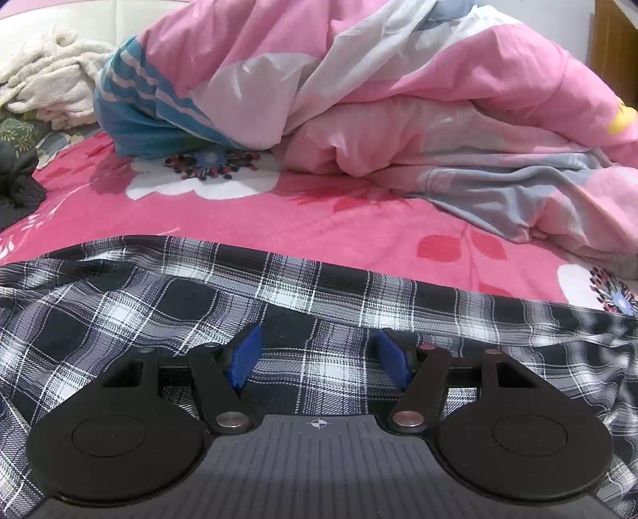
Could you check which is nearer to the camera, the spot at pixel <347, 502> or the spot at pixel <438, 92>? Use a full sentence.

Checking the spot at pixel <347, 502> against the spot at pixel <438, 92>, the one with less depth is the spot at pixel <347, 502>.

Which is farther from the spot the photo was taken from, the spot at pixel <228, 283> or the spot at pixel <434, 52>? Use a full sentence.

From the camera's viewpoint, the farther of the spot at pixel <228, 283> and the spot at pixel <434, 52> is the spot at pixel <434, 52>.

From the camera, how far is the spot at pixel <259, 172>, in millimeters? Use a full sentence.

In this image, the depth of the spot at pixel <259, 172> is roughly 347mm.

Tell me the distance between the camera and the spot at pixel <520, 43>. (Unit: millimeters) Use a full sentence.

The camera is separated from the spot at pixel <520, 43> by 202mm.

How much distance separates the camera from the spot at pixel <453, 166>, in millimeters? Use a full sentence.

The distance from the camera to the spot at pixel <453, 166> comes out to 305mm.

